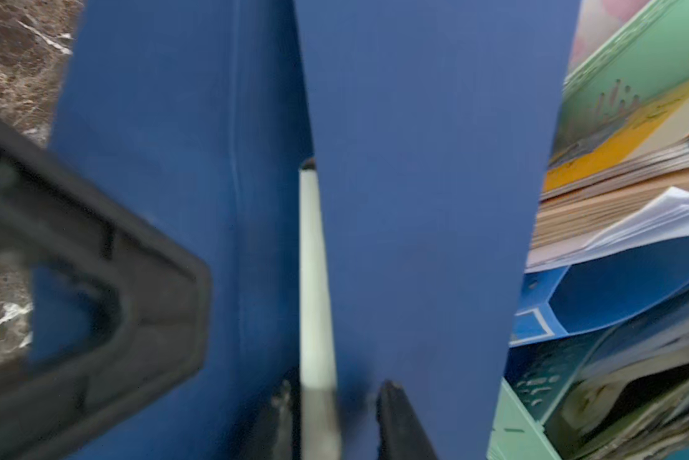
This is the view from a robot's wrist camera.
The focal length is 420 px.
[request] Along the tool's pointing axis, how far past the tip is the paper seen at x=680, y=215?
[A] 39.0 cm
[B] 9.0 cm
[C] 18.7 cm
[reply] [B] 9.0 cm
[request] How far do I shift left or right to line up with the paper seen at x=680, y=215?
[A] 14.7 cm to the right
[B] 14.7 cm to the left
[reply] [A] 14.7 cm to the right
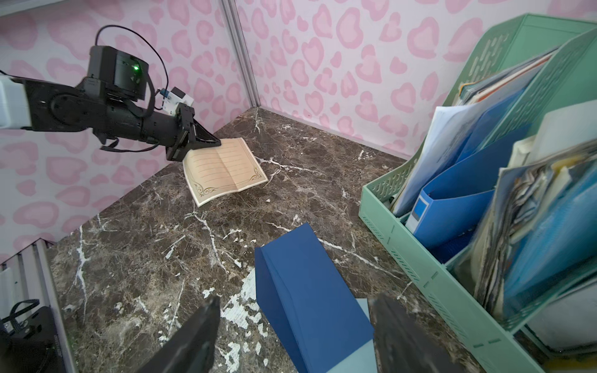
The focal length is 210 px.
[request] Along the tool's pointing axis, how far past the tip is the paper seen at x=222, y=170?
[A] 24.1 cm
[B] 17.0 cm
[C] 34.1 cm
[D] 12.0 cm
[reply] [C] 34.1 cm
[request] How far do I shift left or right to line up with the paper seen at x=222, y=170?
[A] 15.7 cm to the right
[B] 15.7 cm to the left
[reply] [B] 15.7 cm to the left
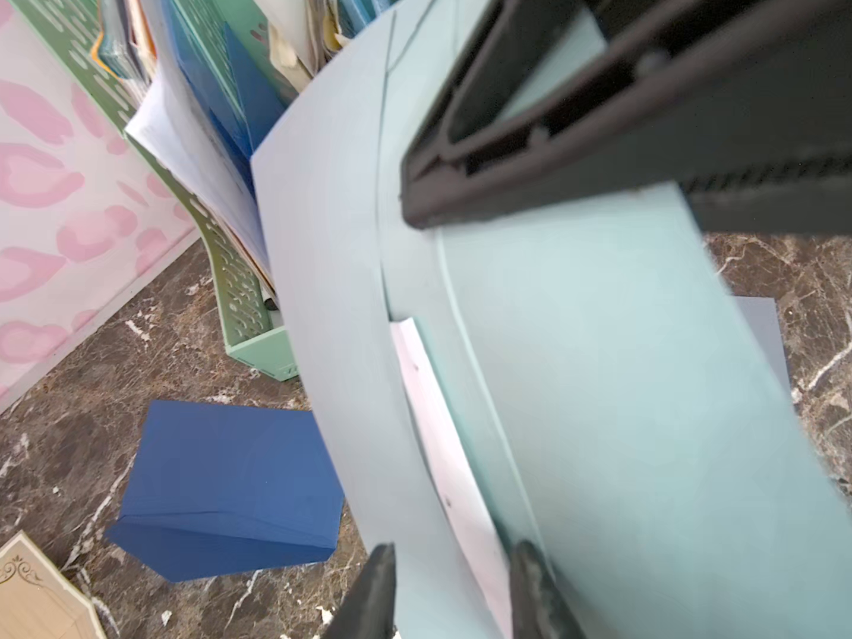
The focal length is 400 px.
[request] Along the tool's pointing axis, how far past the tip is the dark blue paper envelope seen at x=233, y=494?
[A] 10.1 cm
[B] 21.2 cm
[C] 44.3 cm
[D] 92.7 cm
[reply] [B] 21.2 cm
[request] How far do I shift left or right to line up with the dark blue paper envelope seen at x=233, y=494?
[A] 20.6 cm to the right
[B] 20.6 cm to the left
[reply] [B] 20.6 cm to the left
